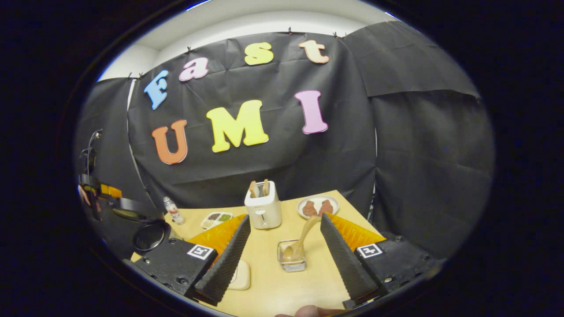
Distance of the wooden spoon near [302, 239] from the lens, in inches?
About 13.4 inches from the camera.
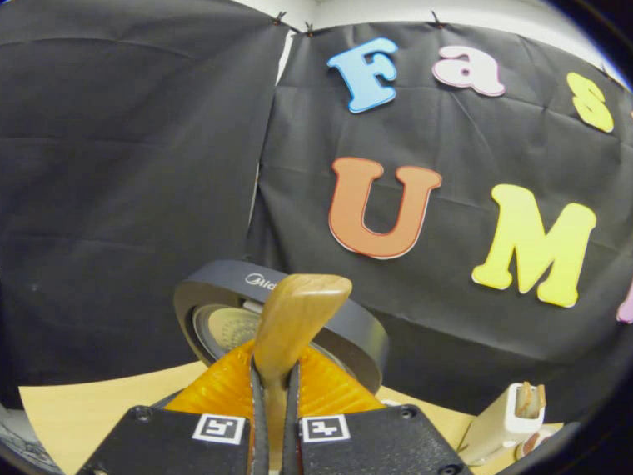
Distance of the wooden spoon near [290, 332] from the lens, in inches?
About 3.9 inches from the camera.
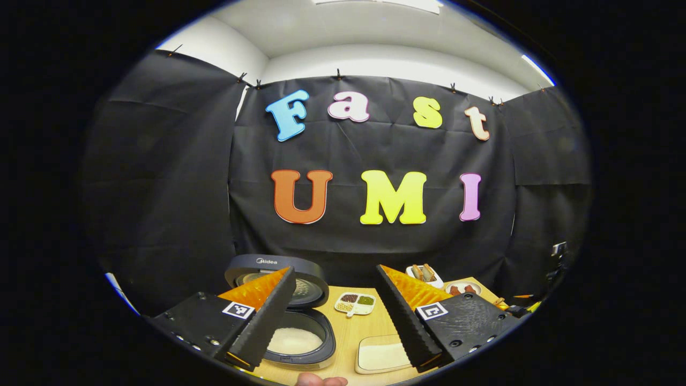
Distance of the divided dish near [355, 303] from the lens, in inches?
About 21.0 inches from the camera.
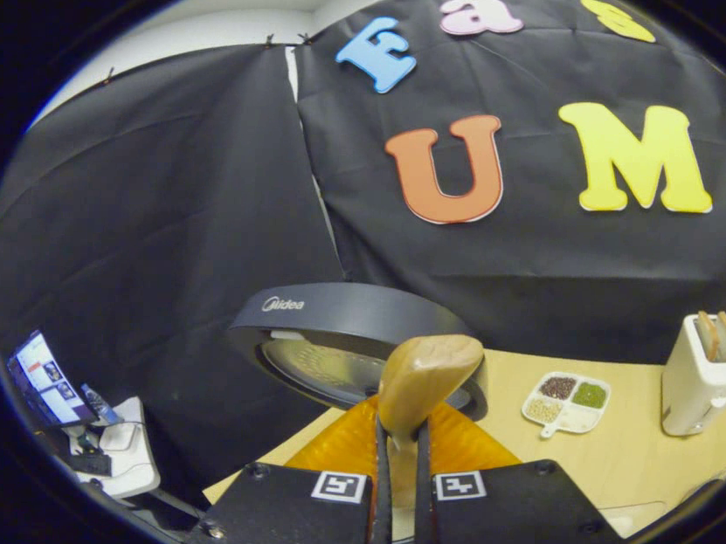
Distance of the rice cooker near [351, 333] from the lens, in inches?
About 5.5 inches from the camera.
